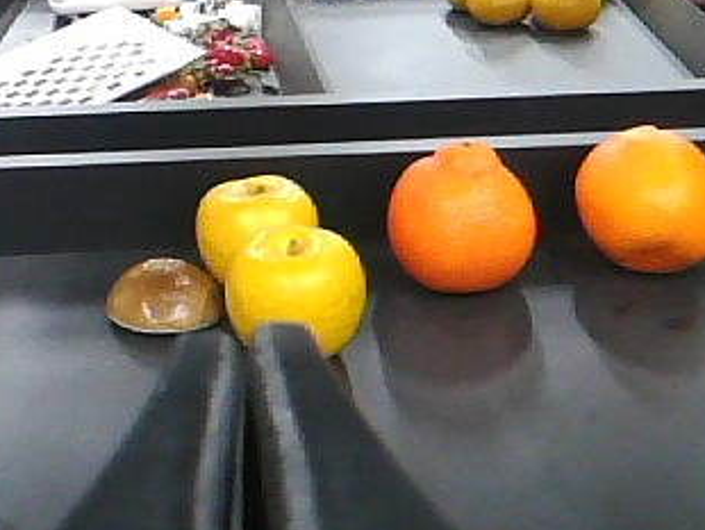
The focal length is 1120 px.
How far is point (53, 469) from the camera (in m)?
0.57
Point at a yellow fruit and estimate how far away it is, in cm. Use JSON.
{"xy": [301, 274], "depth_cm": 63.4}
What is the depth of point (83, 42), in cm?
118.4
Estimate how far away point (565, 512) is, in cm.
52.4
